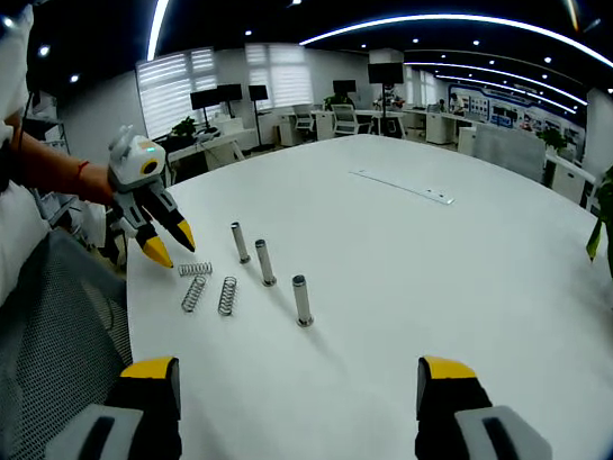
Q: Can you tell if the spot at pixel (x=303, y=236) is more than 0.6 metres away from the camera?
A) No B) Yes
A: A) No
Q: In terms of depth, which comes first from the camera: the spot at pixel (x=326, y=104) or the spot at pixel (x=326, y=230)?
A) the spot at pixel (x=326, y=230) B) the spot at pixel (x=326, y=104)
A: A) the spot at pixel (x=326, y=230)
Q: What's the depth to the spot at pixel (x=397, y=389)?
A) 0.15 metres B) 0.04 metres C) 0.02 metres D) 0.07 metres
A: A) 0.15 metres
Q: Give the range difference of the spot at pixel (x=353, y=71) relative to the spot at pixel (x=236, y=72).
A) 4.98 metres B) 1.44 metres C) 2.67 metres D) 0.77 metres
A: B) 1.44 metres
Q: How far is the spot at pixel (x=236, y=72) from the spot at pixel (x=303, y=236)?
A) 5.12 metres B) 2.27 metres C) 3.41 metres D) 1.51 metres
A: A) 5.12 metres
